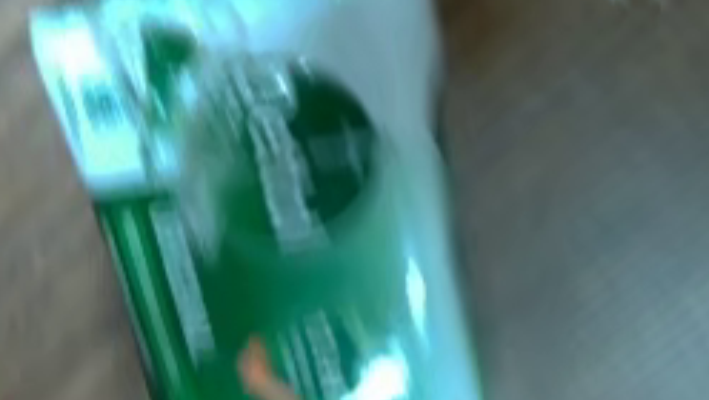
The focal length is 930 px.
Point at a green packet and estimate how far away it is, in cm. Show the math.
Location: (244, 70)
Endpoints: (122, 276), (444, 196)
Size in pixels = √((444 - 122)² + (276 - 196)²) = 332 px
True size ≈ 5.0 cm
Distance from the camera = focal length × true size / size in pixels = 930 × 5.0 / 332 = 14.0 cm
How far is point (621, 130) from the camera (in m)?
0.161
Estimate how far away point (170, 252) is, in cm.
13.8
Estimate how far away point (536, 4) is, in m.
0.153
